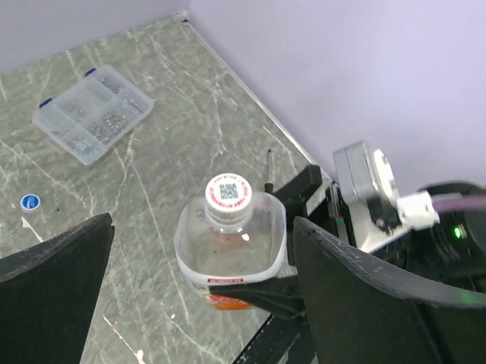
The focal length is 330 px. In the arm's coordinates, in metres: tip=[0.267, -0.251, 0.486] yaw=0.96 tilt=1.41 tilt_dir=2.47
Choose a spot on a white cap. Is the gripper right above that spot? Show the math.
White cap: at (228, 189)
Going straight down, the gripper lands at: (105, 323)
Gap right in the picture ≈ 0.029 m
Gap up in the picture ≈ 0.039 m
Picture right, in the arm's axes = (cos(yaw), sin(yaw)) = (cos(0.96), sin(0.96)) = (0.574, 0.819)
Picture up, in the arm's axes = (-sin(yaw), cos(yaw)) = (-0.819, 0.574)
Move = gap right × picture right + gap up × picture up = 0.029 × (0.574, 0.819) + 0.039 × (-0.819, 0.574) = (-0.015, 0.046) m
Target = tip + move = (0.267, -0.251) + (-0.015, 0.046) = (0.252, -0.205) m
Distance to move = √((-0.015)² + 0.046²) = 0.048 m
Lined up (within 0.02 m)? 0.048 ≥ 0.02, so no
